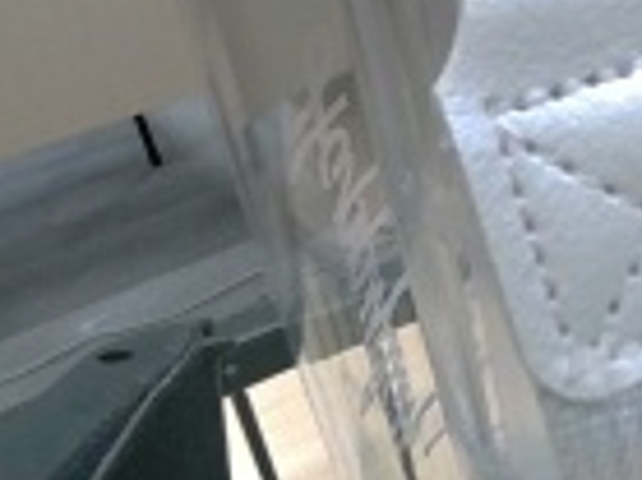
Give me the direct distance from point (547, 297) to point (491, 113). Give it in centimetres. About 1.4 centimetres, straight-line.
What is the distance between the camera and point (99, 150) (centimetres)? 229.7 centimetres.
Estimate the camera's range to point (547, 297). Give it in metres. Its depth is about 0.072 metres.
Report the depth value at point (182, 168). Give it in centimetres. I'd say 212.5 centimetres.
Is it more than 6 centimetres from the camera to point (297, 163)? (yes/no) Yes
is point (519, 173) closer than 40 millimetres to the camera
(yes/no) No
